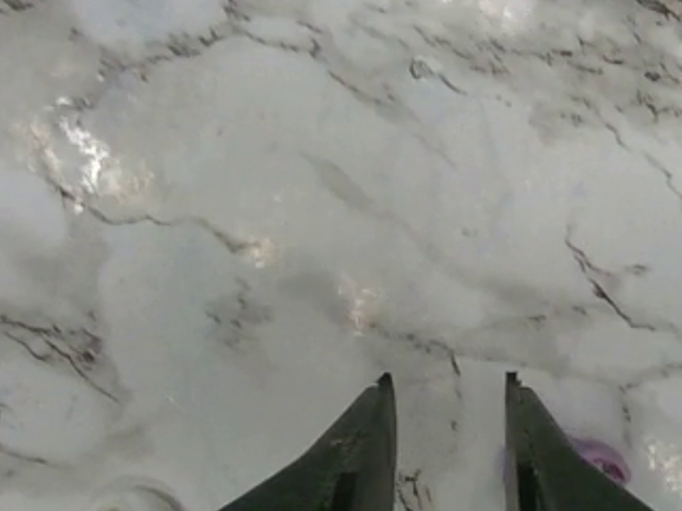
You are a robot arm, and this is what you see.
Question: From this vantage point, how far off is the spot at pixel (167,186)?
Answer: 20.9 centimetres

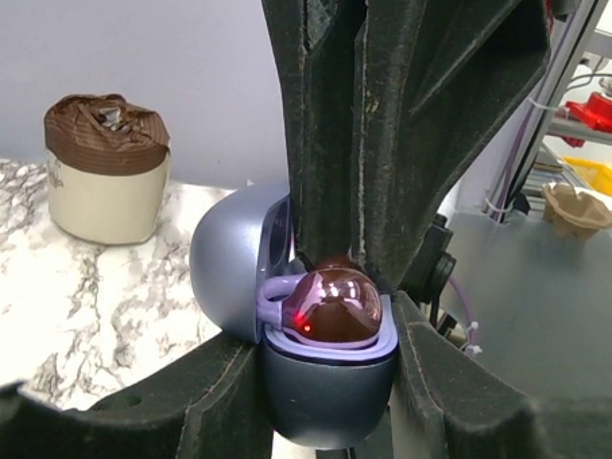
Question: From this vantage point, how far off is the spot at pixel (448,34)?
Answer: 11.8 centimetres

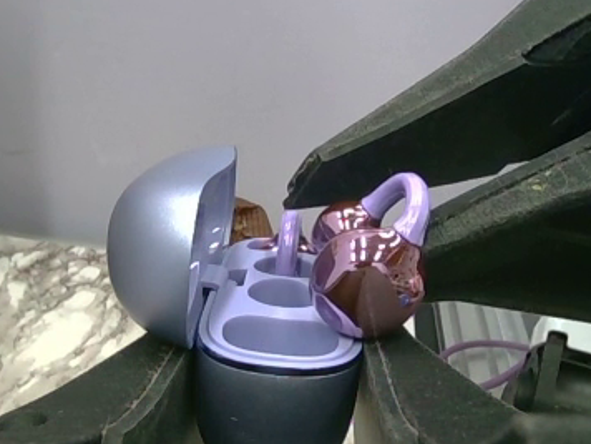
Question: From this vantage point, how far off is the spot at pixel (502,152)?
Answer: 14.5 centimetres

